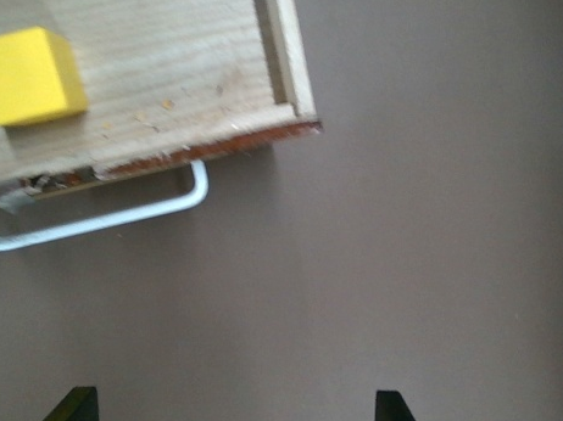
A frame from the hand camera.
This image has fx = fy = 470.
How far apart, point to point, are the point at (489, 222) and the point at (484, 397)? [cm]
About 20.1 cm apart.
Which is nearer to us in this shot, the point at (268, 309) or the point at (131, 27)?
The point at (131, 27) is closer.
Need to know if the point at (484, 397) is further from the camera than the point at (37, 119).
yes
Is the point at (185, 307) nearer than 30 cm to the camera or not?
no
